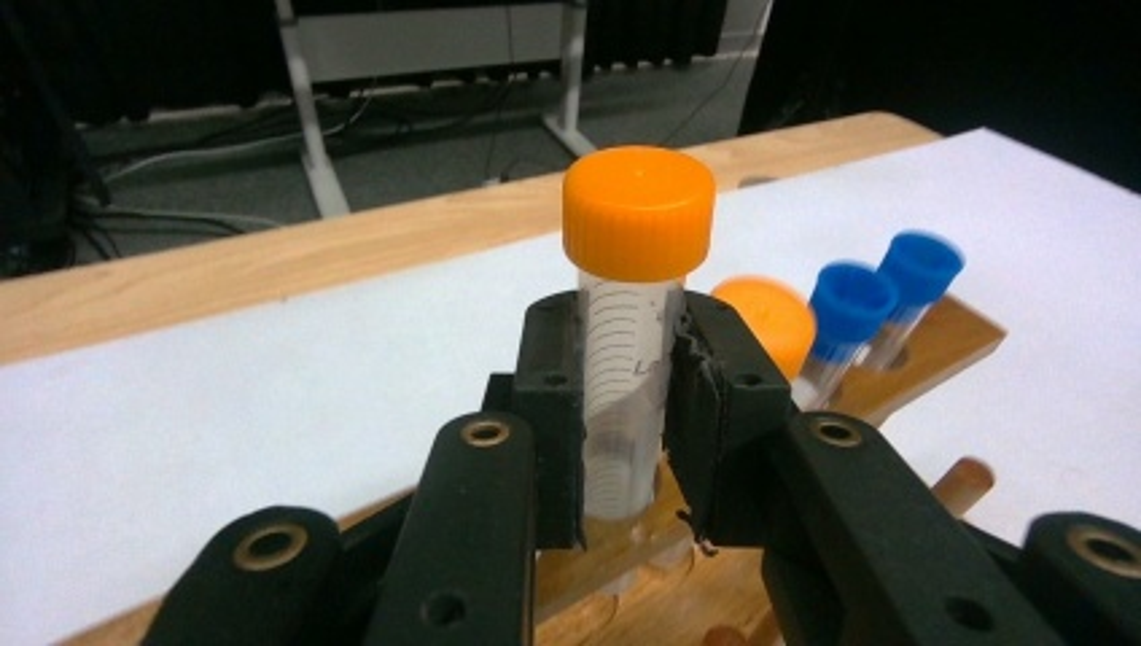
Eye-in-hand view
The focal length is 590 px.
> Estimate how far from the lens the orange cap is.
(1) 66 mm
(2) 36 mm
1
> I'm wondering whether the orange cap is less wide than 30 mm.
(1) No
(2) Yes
2
